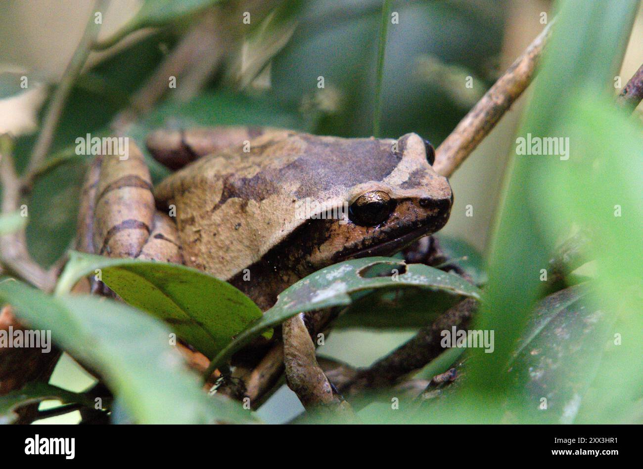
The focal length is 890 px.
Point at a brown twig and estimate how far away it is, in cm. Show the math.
Location: (490, 108)
Edges: (437, 171), (554, 19)
Apparent size = √((554 − 437)² + (171 − 19)²) = 192 px
Actual size ≈ 2.9 cm
Distance from the camera = focal length × actual size ÷ apparent size = 890 × 2.9 ÷ 192 = 13.4 cm
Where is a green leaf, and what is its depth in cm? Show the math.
Location: (343, 289)
Edges: (212, 361), (461, 278)
Apparent size = √((461 − 212)² + (361 − 278)²) = 262 px
Actual size ≈ 3.1 cm
Distance from the camera = focal length × actual size ÷ apparent size = 890 × 3.1 ÷ 262 = 10.5 cm
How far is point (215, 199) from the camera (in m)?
0.140
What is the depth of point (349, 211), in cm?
13.0
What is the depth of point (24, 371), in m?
0.116
